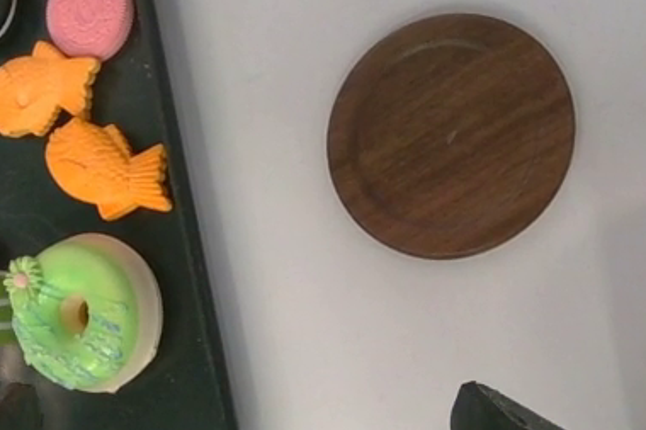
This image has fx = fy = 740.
1. With the gripper fingers opening to 5.2cm, is the round wooden coaster at column 451, row 135 narrow enough to fit between them?
No.
2. Consider the green doughnut at column 79, row 315. Is the round wooden coaster at column 451, row 135 to its right or its left in the image?
Right.
3. If the robot picked up the green doughnut at column 79, row 315 and carried it over to the round wooden coaster at column 451, row 135, would it move up or down in the image?
Up.
